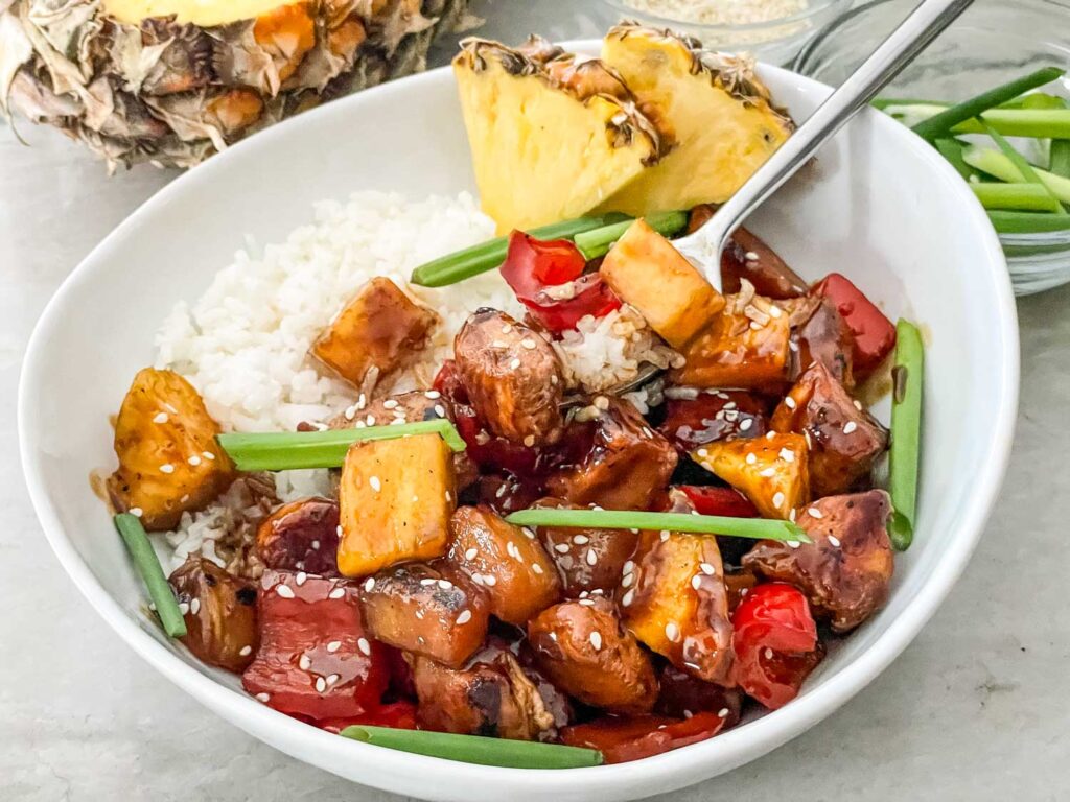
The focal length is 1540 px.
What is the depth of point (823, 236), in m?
0.40
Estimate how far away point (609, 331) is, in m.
0.37
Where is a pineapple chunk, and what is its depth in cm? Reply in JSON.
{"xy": [548, 133], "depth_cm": 39.8}
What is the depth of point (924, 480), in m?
0.35
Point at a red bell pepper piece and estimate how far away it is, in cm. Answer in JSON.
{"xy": [642, 733], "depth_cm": 32.3}
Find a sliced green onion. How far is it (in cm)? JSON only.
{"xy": [661, 523], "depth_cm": 33.0}
